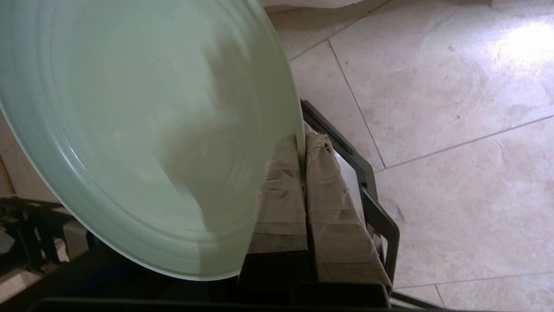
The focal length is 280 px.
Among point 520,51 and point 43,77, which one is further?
point 520,51

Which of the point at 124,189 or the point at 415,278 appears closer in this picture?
the point at 124,189

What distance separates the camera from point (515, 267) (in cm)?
62.4

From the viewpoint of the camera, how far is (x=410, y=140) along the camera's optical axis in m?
0.631

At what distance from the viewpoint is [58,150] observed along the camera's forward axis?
17.7 centimetres

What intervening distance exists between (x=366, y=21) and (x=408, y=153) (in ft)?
1.007

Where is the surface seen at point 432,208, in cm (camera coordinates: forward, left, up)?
(65.9, -36.3, -12.3)

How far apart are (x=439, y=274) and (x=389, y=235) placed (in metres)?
0.339

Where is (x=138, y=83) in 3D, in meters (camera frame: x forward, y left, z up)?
(0.167, 0.085, 0.044)

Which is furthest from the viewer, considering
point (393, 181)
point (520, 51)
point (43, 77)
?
point (393, 181)

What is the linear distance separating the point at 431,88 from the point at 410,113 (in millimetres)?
64

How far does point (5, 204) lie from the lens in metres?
0.498

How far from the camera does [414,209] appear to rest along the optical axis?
67.6cm

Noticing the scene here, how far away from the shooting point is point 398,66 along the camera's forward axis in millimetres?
594

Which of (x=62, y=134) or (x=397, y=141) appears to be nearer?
(x=62, y=134)

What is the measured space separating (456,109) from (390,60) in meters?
0.171

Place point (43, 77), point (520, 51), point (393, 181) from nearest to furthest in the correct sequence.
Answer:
point (43, 77)
point (520, 51)
point (393, 181)

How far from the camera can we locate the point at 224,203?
0.598ft

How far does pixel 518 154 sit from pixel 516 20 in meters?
0.254

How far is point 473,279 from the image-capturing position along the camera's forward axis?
66.7 cm

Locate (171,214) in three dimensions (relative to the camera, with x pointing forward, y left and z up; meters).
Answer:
(0.194, 0.075, -0.040)

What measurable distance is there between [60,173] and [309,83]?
0.578 meters

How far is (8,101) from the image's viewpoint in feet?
0.515
